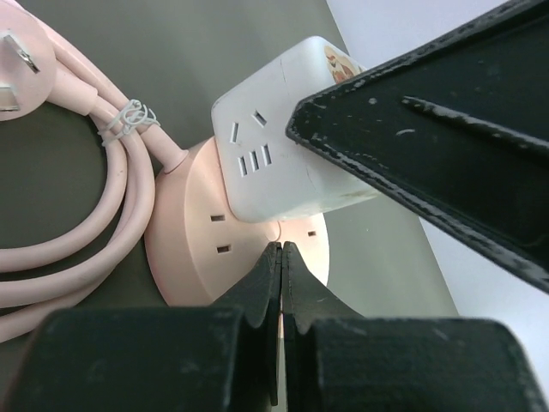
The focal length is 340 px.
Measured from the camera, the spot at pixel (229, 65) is 8.4 inches away.
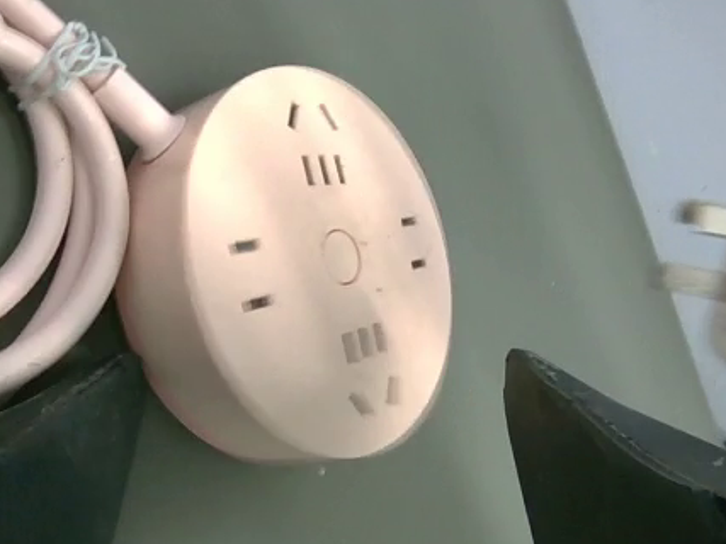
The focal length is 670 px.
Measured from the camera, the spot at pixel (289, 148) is 6.2 inches away.
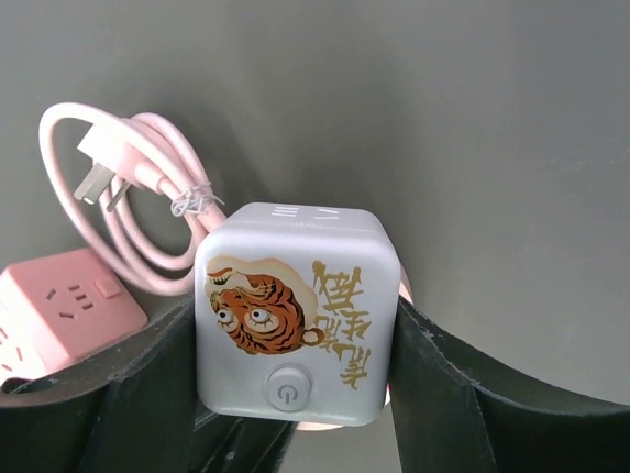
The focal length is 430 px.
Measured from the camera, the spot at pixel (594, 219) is 7.2 inches away.
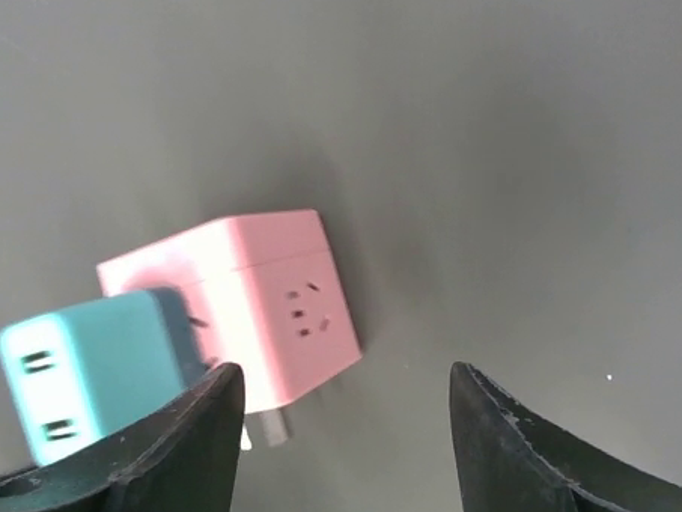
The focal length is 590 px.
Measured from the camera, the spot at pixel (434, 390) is 8.4 inches away.
